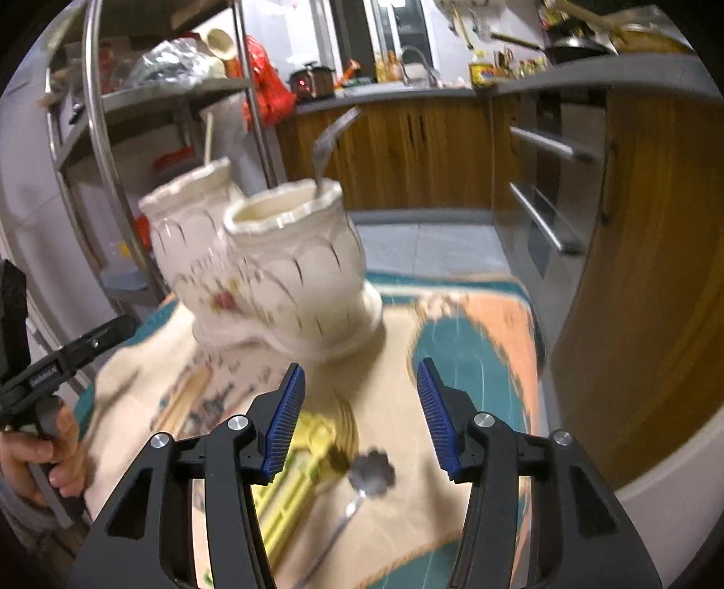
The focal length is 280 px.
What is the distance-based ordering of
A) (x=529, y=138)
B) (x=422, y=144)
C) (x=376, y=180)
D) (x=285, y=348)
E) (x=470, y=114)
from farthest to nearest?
(x=376, y=180), (x=422, y=144), (x=470, y=114), (x=529, y=138), (x=285, y=348)

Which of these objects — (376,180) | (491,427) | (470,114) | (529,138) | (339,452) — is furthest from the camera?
(376,180)

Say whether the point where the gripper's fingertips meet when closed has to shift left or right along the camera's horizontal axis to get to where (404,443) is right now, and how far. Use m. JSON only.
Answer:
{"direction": "right", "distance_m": 0.024}

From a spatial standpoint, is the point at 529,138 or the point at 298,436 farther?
the point at 529,138

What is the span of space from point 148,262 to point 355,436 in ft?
1.736

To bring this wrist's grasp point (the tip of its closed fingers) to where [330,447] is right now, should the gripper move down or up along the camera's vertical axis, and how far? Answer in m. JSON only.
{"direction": "down", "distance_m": 0.051}

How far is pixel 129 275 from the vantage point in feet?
1.486

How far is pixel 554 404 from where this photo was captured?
0.533 m

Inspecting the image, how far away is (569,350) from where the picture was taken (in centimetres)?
49.4

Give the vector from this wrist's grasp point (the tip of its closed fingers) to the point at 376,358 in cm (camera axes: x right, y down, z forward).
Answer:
(0.9, 0.8, 7.8)

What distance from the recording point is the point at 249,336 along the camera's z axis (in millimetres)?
213

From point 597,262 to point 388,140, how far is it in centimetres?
124.4

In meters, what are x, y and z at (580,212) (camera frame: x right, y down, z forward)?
(0.451, -0.181, 0.426)

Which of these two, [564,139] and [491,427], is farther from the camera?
[564,139]

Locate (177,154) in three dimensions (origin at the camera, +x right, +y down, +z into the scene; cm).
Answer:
(-61.3, -48.2, 68.2)

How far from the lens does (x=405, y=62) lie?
1.401 metres

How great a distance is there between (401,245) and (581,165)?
41.71 inches

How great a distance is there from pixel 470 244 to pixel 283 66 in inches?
65.21

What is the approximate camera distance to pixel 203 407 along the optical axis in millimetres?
185

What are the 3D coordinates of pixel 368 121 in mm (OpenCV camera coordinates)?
(30, -940, 1256)

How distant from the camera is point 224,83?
524mm

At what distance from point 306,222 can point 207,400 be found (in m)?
0.163

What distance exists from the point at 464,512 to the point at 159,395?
0.259m

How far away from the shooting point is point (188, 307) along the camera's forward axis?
0.194m

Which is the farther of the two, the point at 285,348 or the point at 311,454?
the point at 285,348

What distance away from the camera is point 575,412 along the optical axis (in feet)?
1.353

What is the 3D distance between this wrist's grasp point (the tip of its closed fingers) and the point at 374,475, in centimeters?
6.2
